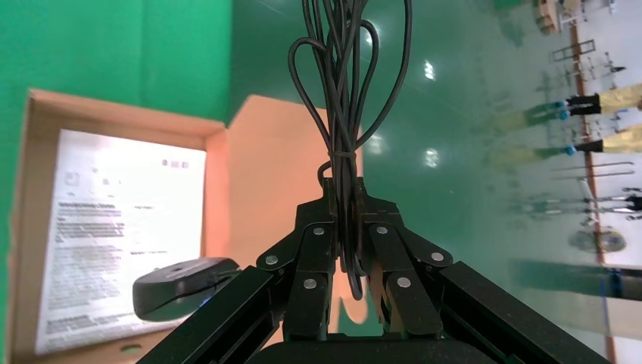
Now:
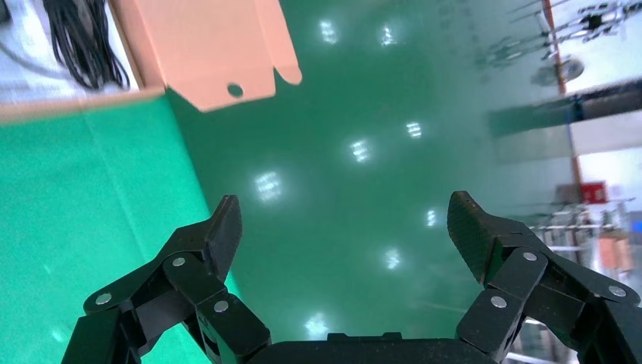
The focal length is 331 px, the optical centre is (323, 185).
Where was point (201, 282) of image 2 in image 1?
on the gripper
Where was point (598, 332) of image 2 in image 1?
on the gripper
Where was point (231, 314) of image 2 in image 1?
on the gripper
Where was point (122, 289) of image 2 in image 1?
on the gripper
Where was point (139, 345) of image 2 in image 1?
on the gripper
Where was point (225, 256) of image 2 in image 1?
on the gripper
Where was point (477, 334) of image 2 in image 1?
on the gripper
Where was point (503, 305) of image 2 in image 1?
on the gripper
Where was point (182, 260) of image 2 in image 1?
on the gripper
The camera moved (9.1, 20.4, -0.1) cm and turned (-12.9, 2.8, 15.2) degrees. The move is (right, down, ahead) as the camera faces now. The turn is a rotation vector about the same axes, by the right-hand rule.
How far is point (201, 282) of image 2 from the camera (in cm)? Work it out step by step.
Match in image 1: it moves with the camera, so can't triangulate
Depth ≈ 9.1 cm
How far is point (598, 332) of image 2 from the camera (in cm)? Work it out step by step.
Match in image 1: it moves with the camera, so can't triangulate
Depth ≈ 8.3 cm
